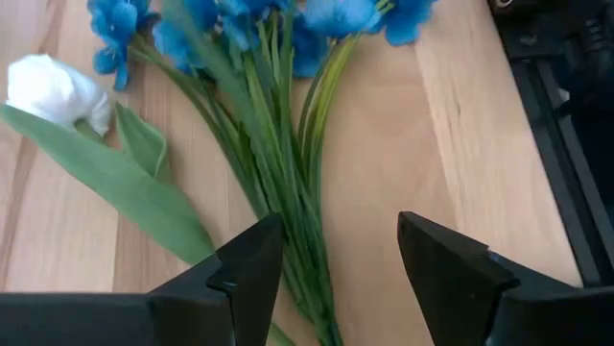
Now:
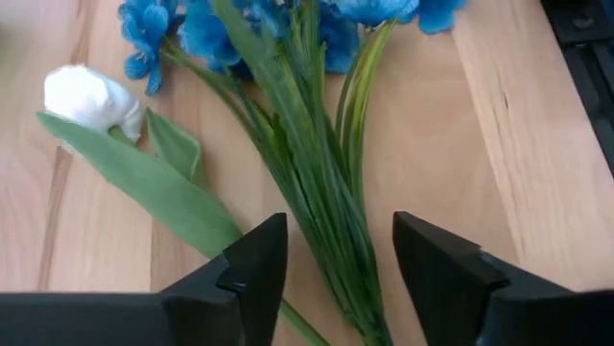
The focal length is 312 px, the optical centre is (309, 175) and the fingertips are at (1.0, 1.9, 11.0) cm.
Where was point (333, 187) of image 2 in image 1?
[293, 188]
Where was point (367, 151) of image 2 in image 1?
[329, 151]
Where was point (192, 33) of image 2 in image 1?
[167, 35]
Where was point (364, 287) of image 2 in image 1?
[316, 281]
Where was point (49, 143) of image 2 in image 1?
[12, 133]
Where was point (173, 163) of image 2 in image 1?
[138, 159]
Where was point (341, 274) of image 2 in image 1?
[295, 269]
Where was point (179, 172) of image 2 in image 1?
[144, 169]
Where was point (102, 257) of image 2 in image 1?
[65, 254]
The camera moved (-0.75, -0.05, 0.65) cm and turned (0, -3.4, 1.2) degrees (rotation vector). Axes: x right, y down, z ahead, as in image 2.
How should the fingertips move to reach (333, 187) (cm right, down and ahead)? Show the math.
Same point in image 1: (293, 188)
Lens distortion: small
With the camera's turn undone = (293, 188) rotated by (0, 3.4, -1.2) degrees = (312, 188)
Parallax in x = 312 − 333 = -21 px
Pixels from centre = 312 − 309 = 3 px
Depth = (focal length × move right − pixels from centre × move ahead) ÷ parallax = (312 × (-0.75) − 3 × 0.65) ÷ (-21) = (-234 − 1.95) ÷ (-21) = -235.95 ÷ (-21) = 11.2 cm
Right of the camera = (x − centre x) × depth ÷ focal length = (333 − 309) × 11.2 ÷ 312 = 0.9 cm
Down from the camera = (y − centre y) × depth ÷ focal length = (187 − 175) × 11.2 ÷ 312 = 0.4 cm
From the fingertips = (right, down, depth) − fingertips = (0.9, 0.4, 11.2) − (1.0, 1.9, 11.0) = (-0.1, -1.5, 0.2) cm
Between the fingers? maybe
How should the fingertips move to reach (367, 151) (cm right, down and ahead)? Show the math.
Same point in image 1: (329, 151)
Lens distortion: small
With the camera's turn undone = (329, 151) rotated by (0, 3.4, -1.2) degrees = (347, 150)
Parallax in x = 347 − 367 = -20 px
Pixels from centre = 347 − 309 = 38 px
Depth = (focal length × move right − pixels from centre × move ahead) ÷ parallax = (312 × (-0.75) − 38 × 0.65) ÷ (-20) = (-234 − 24.7) ÷ (-20) = -258.7 ÷ (-20) = 12.9 cm
Right of the camera = (x − centre x) × depth ÷ focal length = (367 − 309) × 12.9 ÷ 312 = 2.4 cm
Down from the camera = (y − centre y) × depth ÷ focal length = (151 − 175) × 12.9 ÷ 312 = -1.0 cm
From the fingertips = (right, down, depth) − fingertips = (2.4, -1.0, 12.9) − (1.0, 1.9, 11.0) = (1.4, -2.9, 1.9) cm
Between the fingers? no
